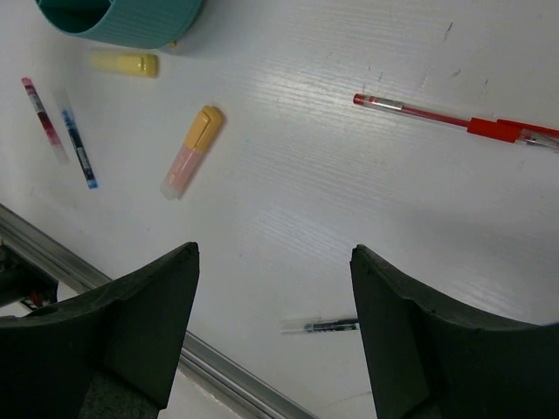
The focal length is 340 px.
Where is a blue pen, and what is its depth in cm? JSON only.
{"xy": [63, 100], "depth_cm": 46.9}
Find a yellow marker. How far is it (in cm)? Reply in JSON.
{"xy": [208, 121], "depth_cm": 32.9}
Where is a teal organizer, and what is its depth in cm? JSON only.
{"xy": [136, 24], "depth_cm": 28.0}
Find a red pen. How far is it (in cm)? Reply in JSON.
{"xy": [503, 130], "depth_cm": 21.9}
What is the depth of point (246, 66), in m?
0.312
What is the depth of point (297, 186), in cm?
31.0
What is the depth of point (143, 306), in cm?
9.3
